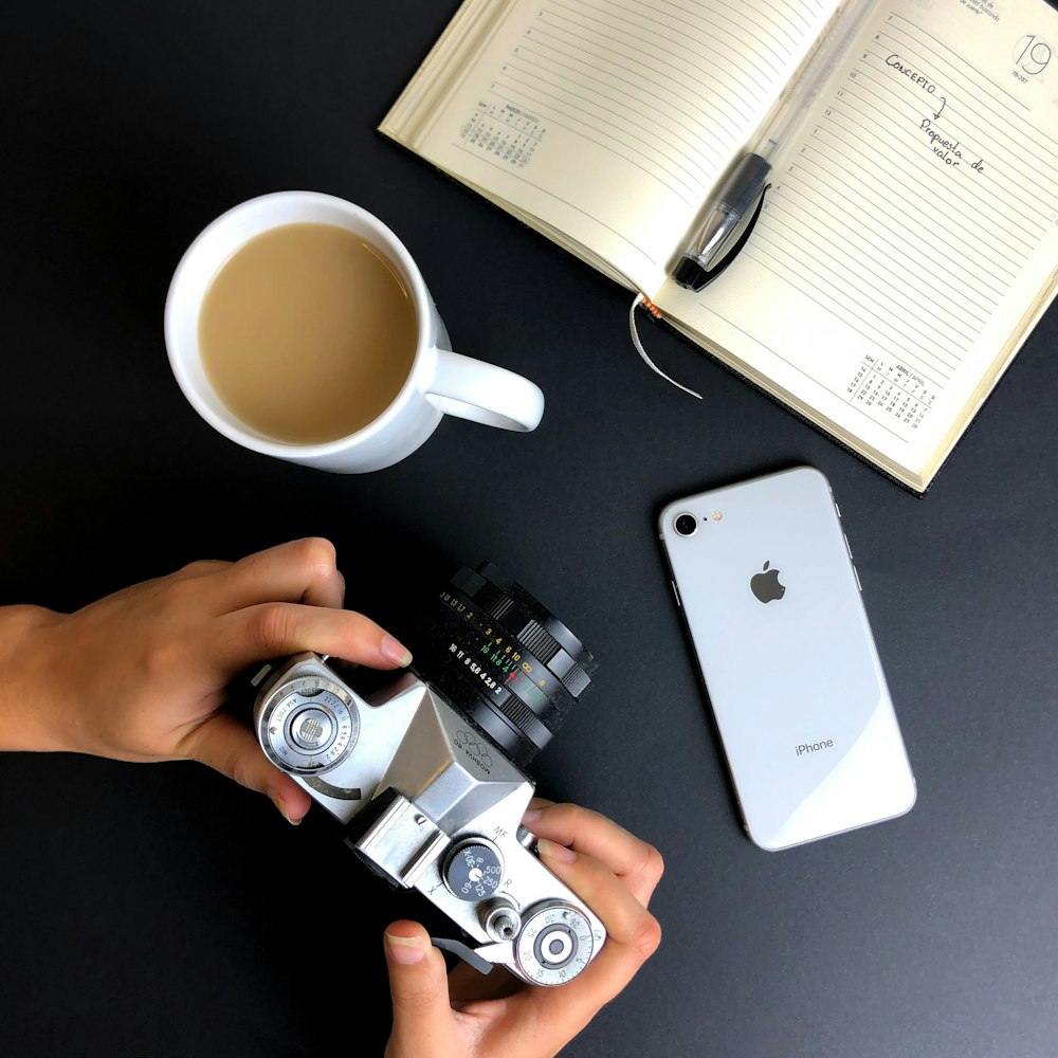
**For a 8.4 centimeters opening, is the camera lens at (502,659) narrow enough?
Options: Yes | No**
Yes

**For a 9 centimeters opening, is the white iphone at (786,657) narrow enough?
Options: Yes | No**
Yes

**For a 20 centimeters opening, is the white ceramic mug at (419,388) narrow enough?
Options: No | Yes**
Yes

**how long is the pen clip at (737,242) actually, not in the image
Options: 4.3 centimeters | 2.2 centimeters**
4.3 centimeters

**Estimate the physical length of the white iphone at (786,657) from the picture.
Options: 20.3 centimeters | 13.5 centimeters | 46.1 centimeters | 30.6 centimeters**
13.5 centimeters

